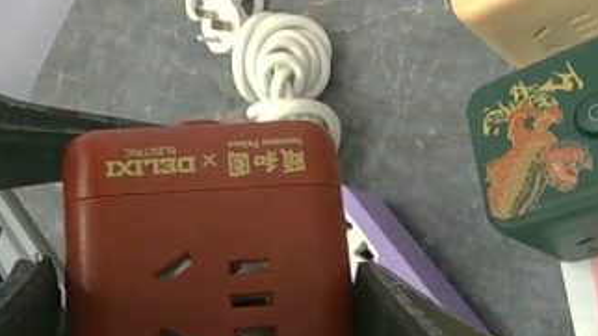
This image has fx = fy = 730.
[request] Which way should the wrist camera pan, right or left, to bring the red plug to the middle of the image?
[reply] Left
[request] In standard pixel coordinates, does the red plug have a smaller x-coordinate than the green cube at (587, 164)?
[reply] Yes
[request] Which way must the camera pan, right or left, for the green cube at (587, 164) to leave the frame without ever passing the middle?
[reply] Left
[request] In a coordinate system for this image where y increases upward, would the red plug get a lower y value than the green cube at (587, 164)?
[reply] Yes
